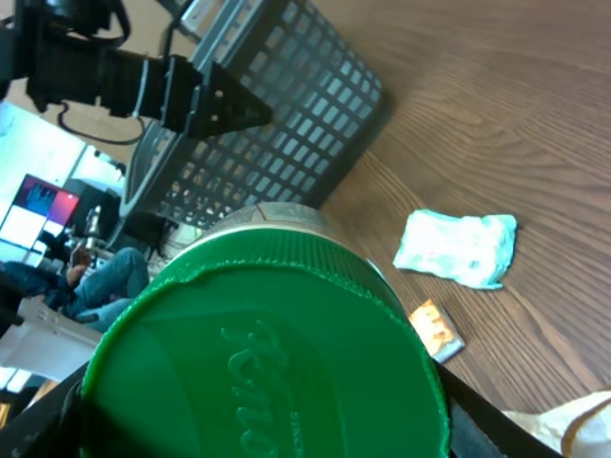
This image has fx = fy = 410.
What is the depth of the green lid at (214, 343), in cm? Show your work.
True size: about 6.3 cm
Endpoints: (101, 343), (420, 343)
Apparent size = 420 - 101 = 319 px
Distance from the camera = focal length * true size / apparent size = 410 * 6.3 / 319 = 8.1 cm
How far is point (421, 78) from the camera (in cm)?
63.7
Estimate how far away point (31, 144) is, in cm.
349.4
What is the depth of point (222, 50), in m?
0.521
